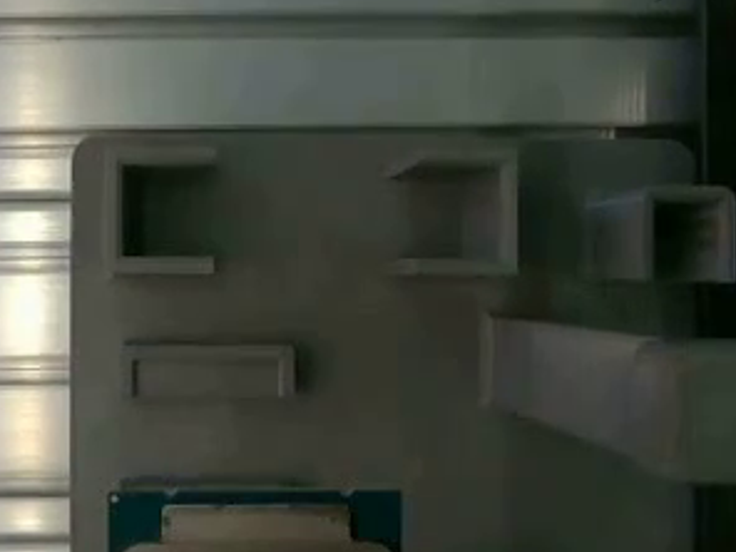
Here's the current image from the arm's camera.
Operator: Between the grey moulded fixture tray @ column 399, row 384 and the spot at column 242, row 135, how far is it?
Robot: 10.1 cm.
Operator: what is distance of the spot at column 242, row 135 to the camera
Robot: 33.6 cm.
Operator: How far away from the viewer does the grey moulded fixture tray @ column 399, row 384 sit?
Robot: 34.6 cm.
